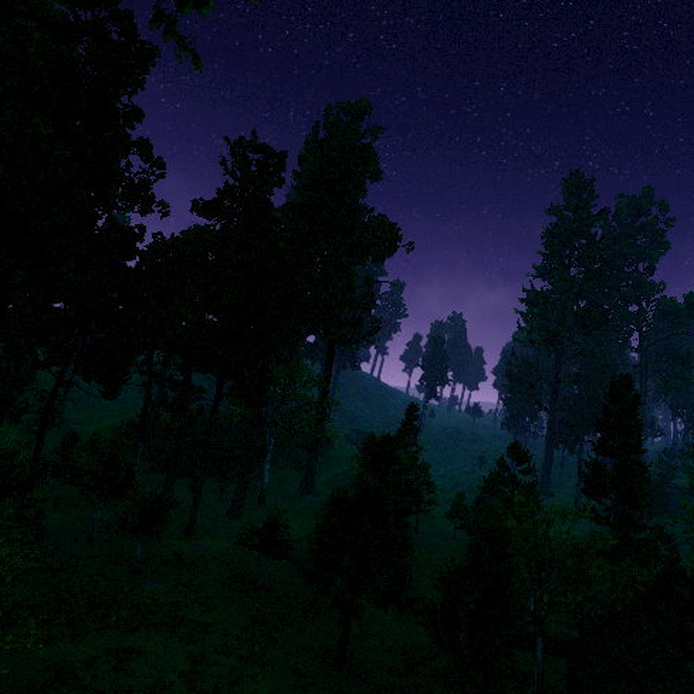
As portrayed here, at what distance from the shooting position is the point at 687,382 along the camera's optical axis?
77380 mm

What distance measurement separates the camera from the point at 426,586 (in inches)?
1569

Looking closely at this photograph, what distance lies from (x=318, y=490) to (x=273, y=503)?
29.8ft

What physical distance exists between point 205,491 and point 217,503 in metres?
5.70

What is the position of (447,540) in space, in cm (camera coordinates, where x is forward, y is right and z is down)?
(5958, 1315, 2496)

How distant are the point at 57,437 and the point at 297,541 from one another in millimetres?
38034

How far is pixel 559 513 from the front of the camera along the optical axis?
25.5m

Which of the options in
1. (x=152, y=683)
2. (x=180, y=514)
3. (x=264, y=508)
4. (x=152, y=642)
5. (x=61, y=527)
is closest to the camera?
(x=152, y=683)

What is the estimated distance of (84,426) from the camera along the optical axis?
211 ft

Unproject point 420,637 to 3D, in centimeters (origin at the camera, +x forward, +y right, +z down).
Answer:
(2998, 481, 1871)

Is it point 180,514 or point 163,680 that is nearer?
point 163,680

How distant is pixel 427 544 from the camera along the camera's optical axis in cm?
5096

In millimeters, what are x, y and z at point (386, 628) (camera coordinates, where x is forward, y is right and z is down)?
(30430, 2644, 18286)

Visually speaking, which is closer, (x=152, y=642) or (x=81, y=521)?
(x=152, y=642)

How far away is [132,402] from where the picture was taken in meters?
78.4

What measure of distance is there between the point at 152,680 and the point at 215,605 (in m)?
8.50

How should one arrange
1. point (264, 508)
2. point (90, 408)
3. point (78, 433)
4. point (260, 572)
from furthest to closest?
point (90, 408), point (78, 433), point (264, 508), point (260, 572)

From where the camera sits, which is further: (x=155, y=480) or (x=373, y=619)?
(x=155, y=480)

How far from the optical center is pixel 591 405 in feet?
253

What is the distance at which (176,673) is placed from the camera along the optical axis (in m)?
19.8

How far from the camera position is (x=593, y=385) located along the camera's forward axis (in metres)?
77.1

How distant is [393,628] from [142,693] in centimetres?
1745

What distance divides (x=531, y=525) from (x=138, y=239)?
34364 millimetres
